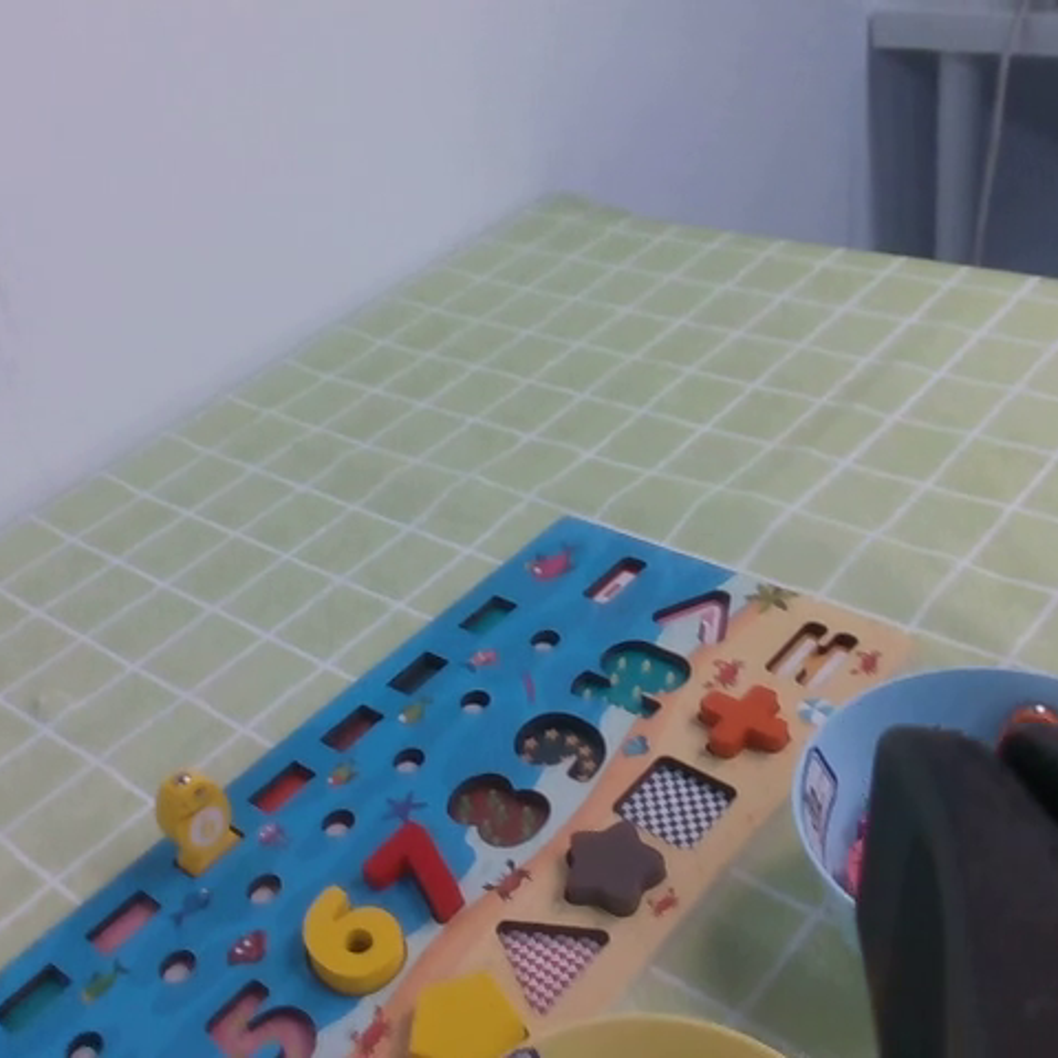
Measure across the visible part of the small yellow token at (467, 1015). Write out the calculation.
Physical size: about 3.1 cm
Edge pixels: (415, 1015), (516, 1015)
Apparent size = 516 - 415 = 101 px
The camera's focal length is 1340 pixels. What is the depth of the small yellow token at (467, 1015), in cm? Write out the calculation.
Depth = focal length * physical size / apparent size = 1340 * 3.1 / 101 = 41.1 cm
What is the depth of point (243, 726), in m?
0.56
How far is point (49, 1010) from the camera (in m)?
0.46
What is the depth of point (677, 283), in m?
0.84
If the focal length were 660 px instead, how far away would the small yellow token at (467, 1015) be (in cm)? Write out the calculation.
Depth = focal length * physical size / apparent size = 660 * 3.1 / 101 = 20.3 cm
